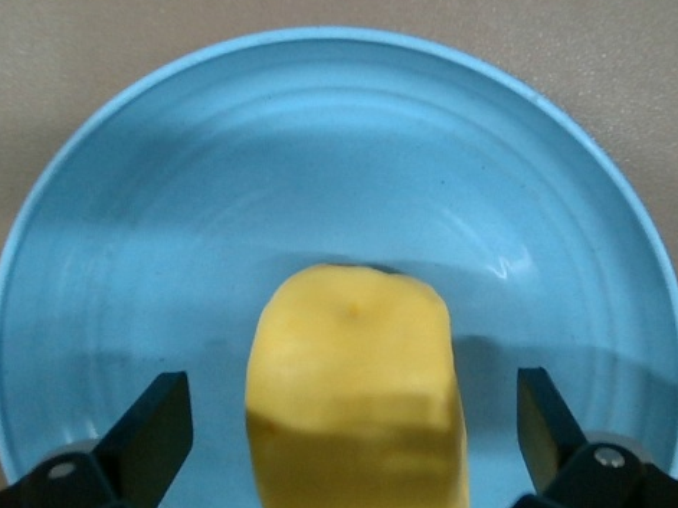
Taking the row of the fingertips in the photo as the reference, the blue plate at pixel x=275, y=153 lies above it.
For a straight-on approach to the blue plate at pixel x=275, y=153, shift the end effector 2 centimetres to the left and 7 centimetres up.
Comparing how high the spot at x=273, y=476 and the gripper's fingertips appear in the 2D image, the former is lower.
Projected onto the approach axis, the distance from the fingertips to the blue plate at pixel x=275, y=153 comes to 1 centimetre.
